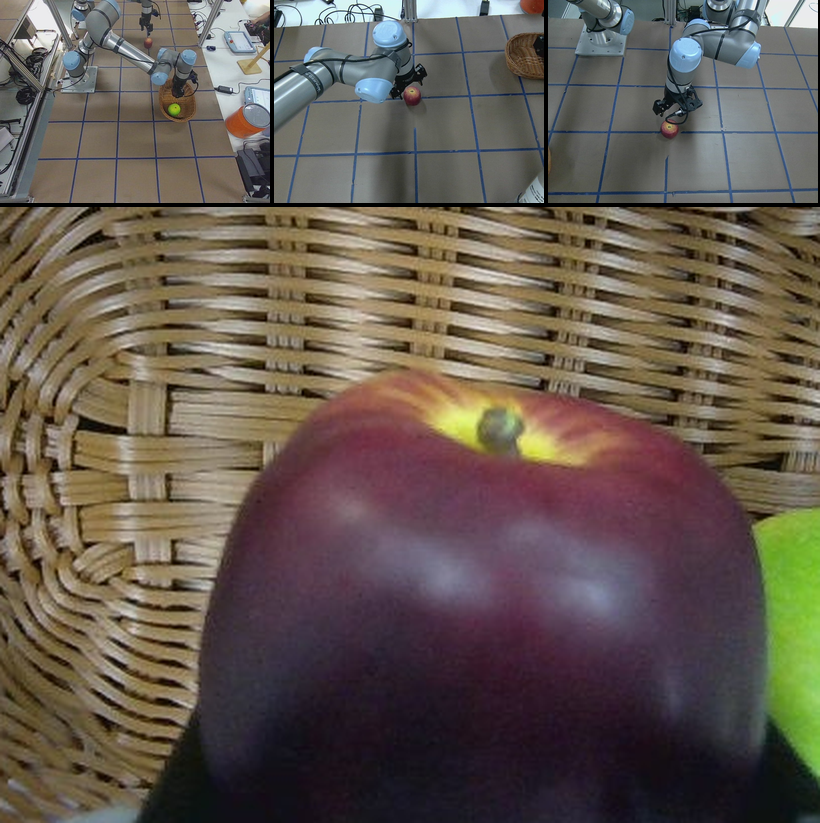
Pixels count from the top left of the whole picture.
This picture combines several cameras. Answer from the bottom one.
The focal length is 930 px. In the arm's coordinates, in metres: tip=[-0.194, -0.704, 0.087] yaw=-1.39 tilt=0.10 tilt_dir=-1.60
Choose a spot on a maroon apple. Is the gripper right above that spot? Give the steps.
Maroon apple: at (485, 653)
Spot straight below the gripper: (469, 733)
Gap right in the picture: about -0.004 m
Gap up in the picture: about 0.031 m
Picture right, in the arm's axes = (cos(yaw), sin(yaw)) = (cos(-1.39), sin(-1.39)) = (0.180, -0.984)
Picture up, in the arm's axes = (-sin(yaw), cos(yaw)) = (0.984, 0.180)
Move = gap right * picture right + gap up * picture up = -0.004 * (0.180, -0.984) + 0.031 * (0.984, 0.180) = (0.030, 0.010) m
Target = tip + move = (-0.194, -0.704) + (0.030, 0.010) = (-0.164, -0.694) m
Length of the move = sqrt(0.030^2 + 0.010^2) = 0.032 m
Lined up (within 0.02 m)? 0.032 >= 0.02, so no
